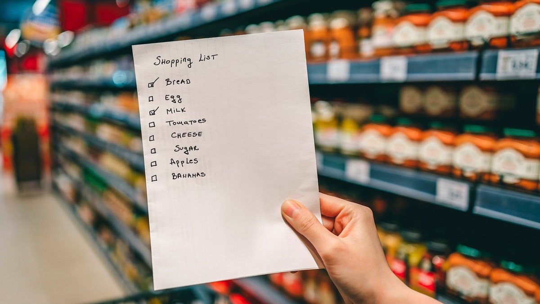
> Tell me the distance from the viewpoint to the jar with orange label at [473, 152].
41.5 inches
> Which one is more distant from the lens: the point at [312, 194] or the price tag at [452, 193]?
the price tag at [452, 193]
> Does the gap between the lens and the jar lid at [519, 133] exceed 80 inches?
no
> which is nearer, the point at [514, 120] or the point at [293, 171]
the point at [293, 171]
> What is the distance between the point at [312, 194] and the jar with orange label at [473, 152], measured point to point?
17.3 inches
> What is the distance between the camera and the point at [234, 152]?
30.8 inches
